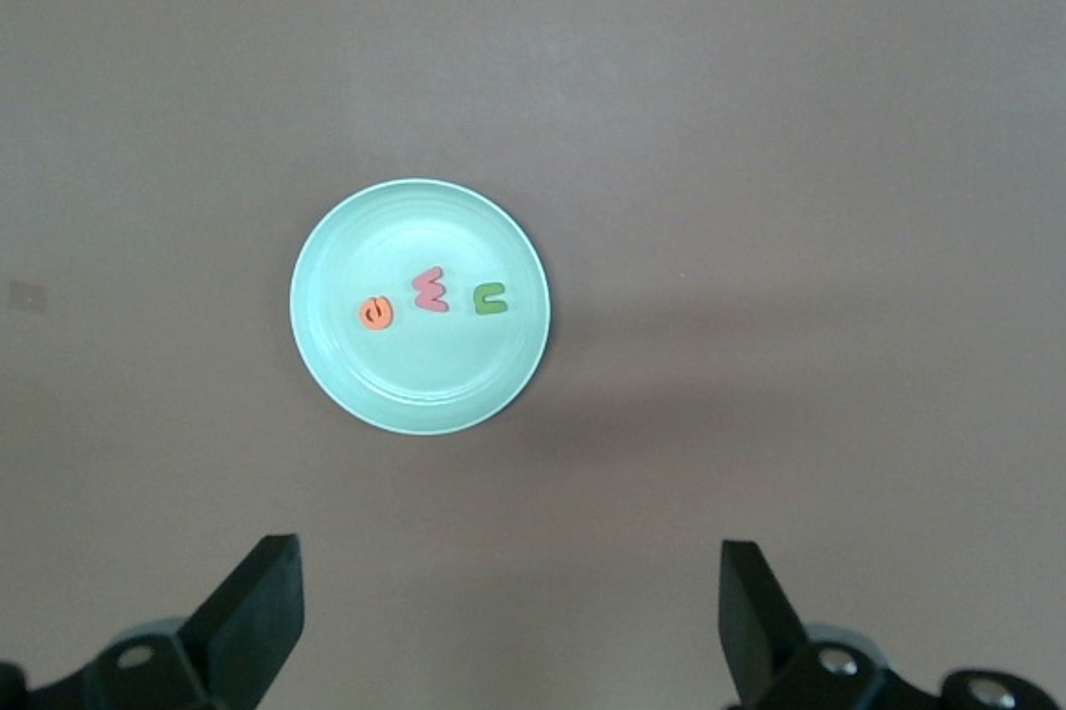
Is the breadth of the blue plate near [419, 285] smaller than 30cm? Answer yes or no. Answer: yes
